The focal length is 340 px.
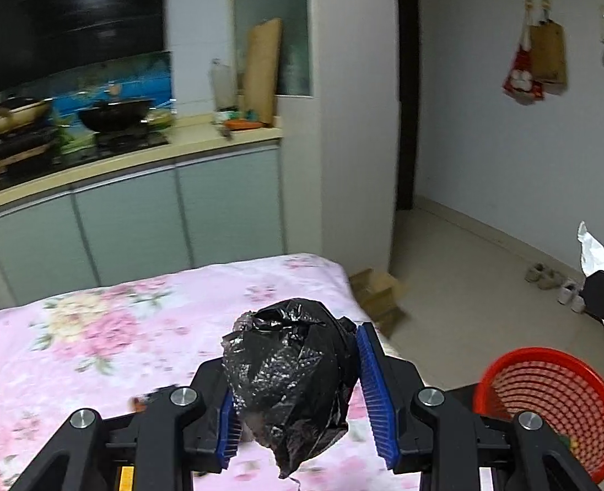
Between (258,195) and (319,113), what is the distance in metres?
0.422

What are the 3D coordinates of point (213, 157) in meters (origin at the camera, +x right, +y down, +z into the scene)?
(-0.298, -0.297, 1.093)

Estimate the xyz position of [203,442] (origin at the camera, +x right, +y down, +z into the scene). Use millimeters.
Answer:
(-21, 43, 63)

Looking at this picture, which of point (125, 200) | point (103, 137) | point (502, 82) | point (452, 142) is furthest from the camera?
point (452, 142)

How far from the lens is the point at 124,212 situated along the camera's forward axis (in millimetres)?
1010

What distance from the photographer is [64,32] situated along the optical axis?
93.6 cm

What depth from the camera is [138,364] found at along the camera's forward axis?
1.088 ft

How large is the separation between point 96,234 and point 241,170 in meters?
0.550

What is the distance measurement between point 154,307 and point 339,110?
2.568 feet

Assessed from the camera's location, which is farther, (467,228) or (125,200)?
(467,228)

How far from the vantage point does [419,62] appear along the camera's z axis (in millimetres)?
2035

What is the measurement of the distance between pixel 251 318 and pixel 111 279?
1184mm

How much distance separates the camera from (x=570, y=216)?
145.7 centimetres

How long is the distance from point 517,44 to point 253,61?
4.869 feet

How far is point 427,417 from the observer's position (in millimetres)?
69

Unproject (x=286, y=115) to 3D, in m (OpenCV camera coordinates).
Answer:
(-0.051, -0.440, 1.091)

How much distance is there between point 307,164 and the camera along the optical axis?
3.515ft

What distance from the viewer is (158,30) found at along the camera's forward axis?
114.8cm

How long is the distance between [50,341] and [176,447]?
1.391ft

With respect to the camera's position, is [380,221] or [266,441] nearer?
[266,441]

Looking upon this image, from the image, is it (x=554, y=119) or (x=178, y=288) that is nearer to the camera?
(x=178, y=288)

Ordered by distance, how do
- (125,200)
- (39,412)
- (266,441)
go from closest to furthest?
(266,441), (39,412), (125,200)

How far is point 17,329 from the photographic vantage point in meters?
0.347
